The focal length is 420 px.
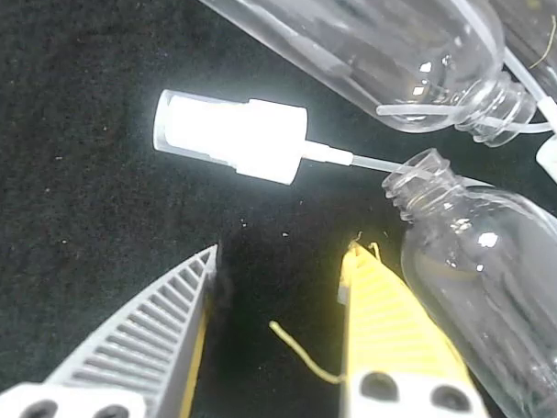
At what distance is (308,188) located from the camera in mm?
152

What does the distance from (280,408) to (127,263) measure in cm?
7.4

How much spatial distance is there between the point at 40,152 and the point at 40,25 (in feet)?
0.146

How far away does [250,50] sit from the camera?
0.495ft

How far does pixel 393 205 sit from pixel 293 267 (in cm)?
4.3

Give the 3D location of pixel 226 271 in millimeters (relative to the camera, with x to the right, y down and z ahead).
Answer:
(-19, 22, 148)

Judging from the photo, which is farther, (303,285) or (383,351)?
(303,285)

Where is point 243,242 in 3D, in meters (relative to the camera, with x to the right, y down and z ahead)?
(-0.012, 0.012, 0.149)

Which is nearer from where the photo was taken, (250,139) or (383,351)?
(383,351)

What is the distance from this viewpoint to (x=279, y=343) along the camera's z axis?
5.88 inches

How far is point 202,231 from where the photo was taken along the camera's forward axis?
0.147m

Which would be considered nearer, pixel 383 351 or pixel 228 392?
pixel 383 351

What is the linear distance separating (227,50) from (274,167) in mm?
48

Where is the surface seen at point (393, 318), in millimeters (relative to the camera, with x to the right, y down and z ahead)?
(28, 27, 104)

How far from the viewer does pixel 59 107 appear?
5.57 inches

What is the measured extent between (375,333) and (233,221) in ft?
0.213

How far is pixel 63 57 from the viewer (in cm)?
14.5

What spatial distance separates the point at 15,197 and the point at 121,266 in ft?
0.145

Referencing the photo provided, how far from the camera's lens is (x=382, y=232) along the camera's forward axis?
0.154 m

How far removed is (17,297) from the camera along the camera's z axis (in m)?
0.142

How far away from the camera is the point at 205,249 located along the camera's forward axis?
0.146 meters
